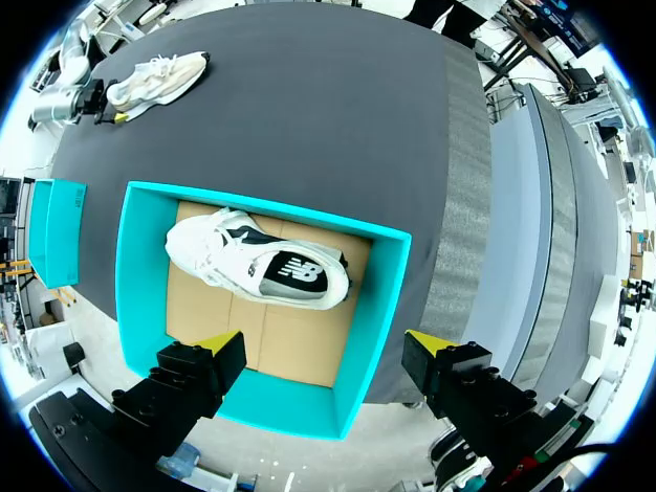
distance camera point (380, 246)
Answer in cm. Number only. 30.4
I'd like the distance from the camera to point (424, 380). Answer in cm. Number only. 7.8
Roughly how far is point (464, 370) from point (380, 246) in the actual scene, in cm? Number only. 24.8
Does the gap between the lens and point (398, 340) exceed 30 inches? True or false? false
